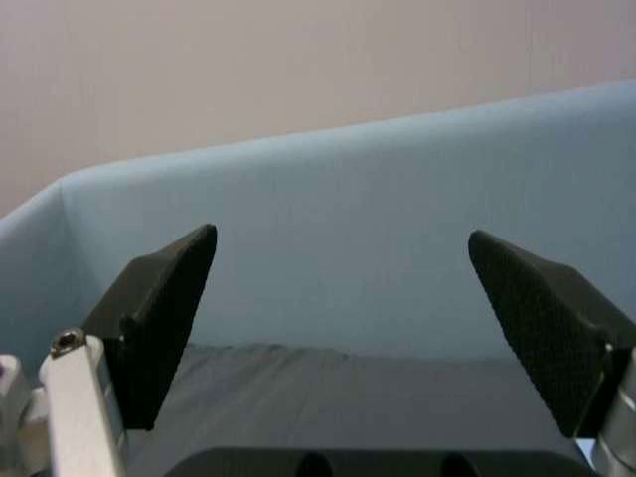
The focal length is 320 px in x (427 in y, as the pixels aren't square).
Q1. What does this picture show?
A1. An open gripper with two black fingers faces a light blue, padded-looking upright surface with dark grey fabric below it and a plain pale wall behind.

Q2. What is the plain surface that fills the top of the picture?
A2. It is a pale, pinkish-beige wall.

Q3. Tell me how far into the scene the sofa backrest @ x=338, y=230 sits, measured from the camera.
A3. 66.5 cm.

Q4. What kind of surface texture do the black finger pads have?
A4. A fine, bumpy texture

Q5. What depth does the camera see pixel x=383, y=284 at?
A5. 65.8 cm.

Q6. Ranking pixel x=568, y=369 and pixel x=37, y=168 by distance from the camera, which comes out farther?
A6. Pixel x=37, y=168.

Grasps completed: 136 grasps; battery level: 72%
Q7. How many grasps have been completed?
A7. 136 grasps

